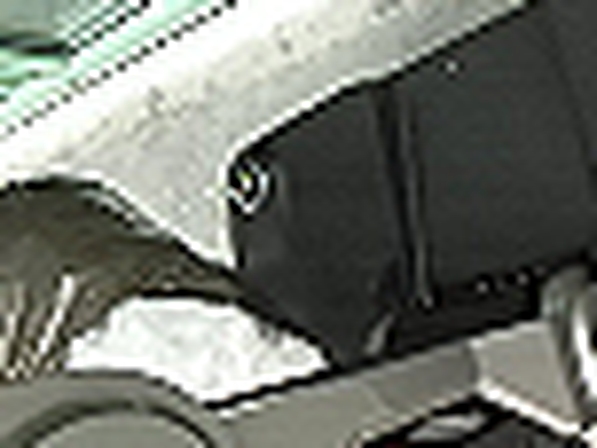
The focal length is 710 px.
Operator: Let me know the depth of the spot at (145, 153). Reply in plain English.
Robot: Close to 136.2 centimetres.
Operator: how far the spot at (82, 11) from the spot at (145, 153)
Reply in plain English.
Robot: Approximately 31.9 centimetres.
Operator: Work out how far the spot at (593, 389) is from the camera's viewpoint. Reply in plain English.
Robot: About 43.8 centimetres from the camera.
Operator: Roughly how far is the spot at (593, 389) from the spot at (35, 51) in the actual scene? Reply in plain English.
Robot: About 128.6 centimetres.
Operator: how far between the spot at (318, 43) and the spot at (153, 294)
Reply in plain English.
Robot: Roughly 69.0 centimetres in a straight line.
Operator: Distance of the spot at (35, 51) from the lens? Reply in plain English.
Robot: Maybe 141.9 centimetres.
Operator: Where along the depth axis is the spot at (11, 404), counting from the camera? Reply in plain English.
Robot: I'd say 20.0 centimetres.
Operator: Distance of the spot at (82, 11) from the lens? Reply in plain English.
Robot: The depth is 141.2 centimetres.
